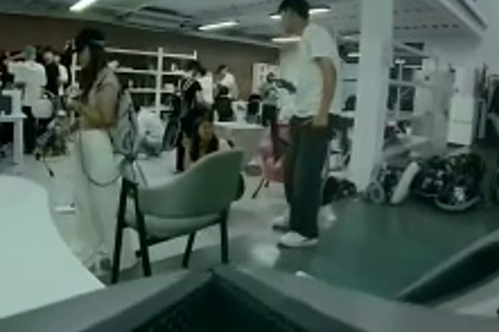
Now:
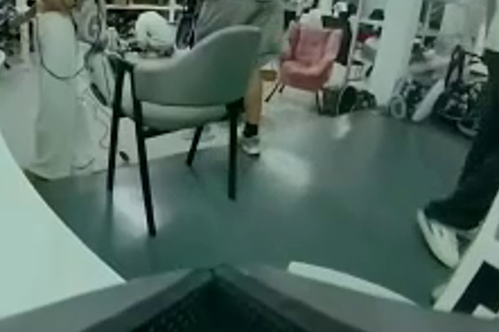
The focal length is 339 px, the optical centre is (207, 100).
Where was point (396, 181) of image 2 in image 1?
[383, 261]
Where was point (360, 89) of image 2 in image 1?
[340, 178]
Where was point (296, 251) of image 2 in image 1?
out of view
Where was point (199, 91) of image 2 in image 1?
[196, 203]
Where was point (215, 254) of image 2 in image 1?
out of view
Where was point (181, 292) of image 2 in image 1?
on the gripper
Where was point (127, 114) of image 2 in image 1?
[130, 225]
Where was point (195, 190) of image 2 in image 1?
hidden
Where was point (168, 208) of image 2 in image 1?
hidden
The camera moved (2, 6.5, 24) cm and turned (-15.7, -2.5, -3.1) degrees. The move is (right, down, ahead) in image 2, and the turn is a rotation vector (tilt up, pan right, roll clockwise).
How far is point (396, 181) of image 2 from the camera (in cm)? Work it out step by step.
In image 1: (383, 261)
Lens distortion: too large to triangulate
Estimated depth ~ 176.6 cm
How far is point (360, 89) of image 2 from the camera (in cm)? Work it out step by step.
In image 1: (340, 178)
Lens distortion: too large to triangulate
Estimated depth ~ 310.2 cm
